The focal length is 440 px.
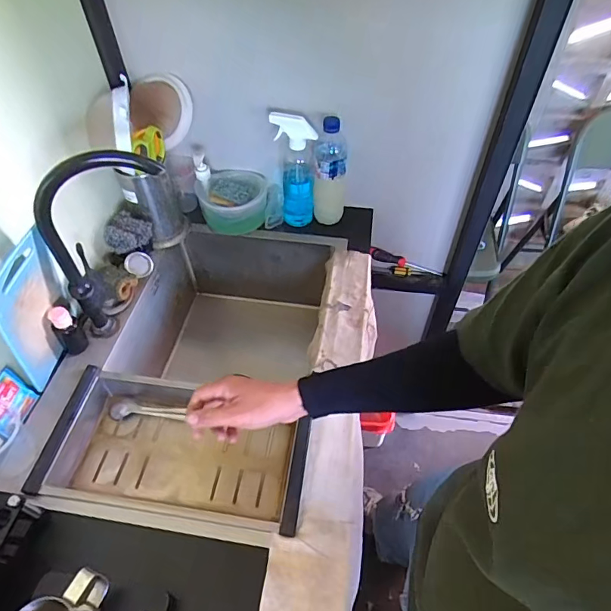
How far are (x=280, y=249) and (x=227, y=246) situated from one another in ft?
0.387

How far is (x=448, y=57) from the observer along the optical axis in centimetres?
68.9

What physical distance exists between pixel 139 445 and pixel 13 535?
192 millimetres

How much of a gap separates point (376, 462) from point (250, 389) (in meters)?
1.123

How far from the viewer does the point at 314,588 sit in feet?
1.737

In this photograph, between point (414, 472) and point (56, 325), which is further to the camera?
point (414, 472)

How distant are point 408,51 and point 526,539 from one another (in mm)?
608

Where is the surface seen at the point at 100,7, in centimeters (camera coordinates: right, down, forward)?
(-33.4, -48.6, 71.0)

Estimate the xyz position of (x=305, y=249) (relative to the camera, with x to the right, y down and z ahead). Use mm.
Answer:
(-1, -123, 950)

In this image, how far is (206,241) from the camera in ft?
3.172

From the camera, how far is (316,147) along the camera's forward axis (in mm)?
832

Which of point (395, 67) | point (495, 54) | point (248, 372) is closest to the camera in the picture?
point (395, 67)

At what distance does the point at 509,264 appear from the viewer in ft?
6.993

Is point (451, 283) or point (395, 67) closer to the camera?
point (395, 67)

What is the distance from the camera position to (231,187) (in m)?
0.931

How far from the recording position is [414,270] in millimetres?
1159

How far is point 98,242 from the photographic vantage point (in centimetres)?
82.9

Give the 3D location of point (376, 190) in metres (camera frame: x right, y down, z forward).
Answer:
(0.188, -0.305, 1.161)

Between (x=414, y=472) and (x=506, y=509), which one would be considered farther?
(x=414, y=472)

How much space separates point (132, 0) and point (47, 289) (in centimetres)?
48.7

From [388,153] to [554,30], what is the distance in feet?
1.305

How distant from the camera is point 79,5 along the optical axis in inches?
26.81

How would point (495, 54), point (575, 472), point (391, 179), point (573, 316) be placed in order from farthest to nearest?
point (391, 179) → point (495, 54) → point (573, 316) → point (575, 472)
